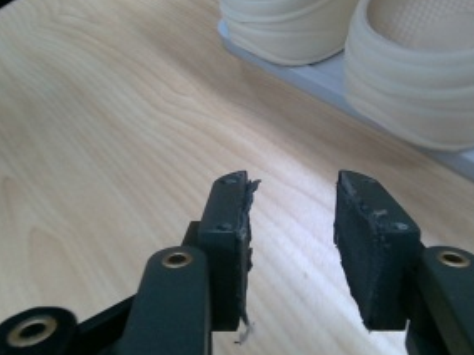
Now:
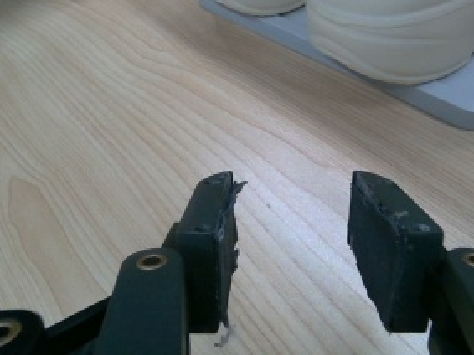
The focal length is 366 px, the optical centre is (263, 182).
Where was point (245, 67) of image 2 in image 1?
[274, 118]
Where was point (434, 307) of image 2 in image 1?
on the gripper
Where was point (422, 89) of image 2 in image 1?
[466, 156]
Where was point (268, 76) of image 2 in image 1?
[299, 128]
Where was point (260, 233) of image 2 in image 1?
[297, 306]
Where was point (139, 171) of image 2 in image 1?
[166, 229]
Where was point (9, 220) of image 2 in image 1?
[30, 276]
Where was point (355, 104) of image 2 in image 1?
[392, 165]
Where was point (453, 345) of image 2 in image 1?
on the gripper
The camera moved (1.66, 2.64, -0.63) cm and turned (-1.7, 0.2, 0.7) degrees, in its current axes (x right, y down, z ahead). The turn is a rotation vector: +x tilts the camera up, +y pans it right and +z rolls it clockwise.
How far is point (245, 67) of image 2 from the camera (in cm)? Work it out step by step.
In image 1: (274, 118)
Lens distortion: small
With the camera's turn undone = (274, 118) rotated by (1.7, -0.2, -0.7) degrees = (272, 107)
Disparity in y = 107 - 67 = 40 px
Pixels from centre = 107 - 182 = -75 px
Depth = (focal length · move down - pixels from centre · move ahead) / disparity = (366 · 2.64 - (-75) · (-0.63)) / 40 = (966.24 - 47.25) / 40 = 918.99 / 40 = 23.0 cm
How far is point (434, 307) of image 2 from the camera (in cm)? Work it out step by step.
In image 1: it moves with the camera, so can't triangulate
Estimated depth ≈ 7.2 cm
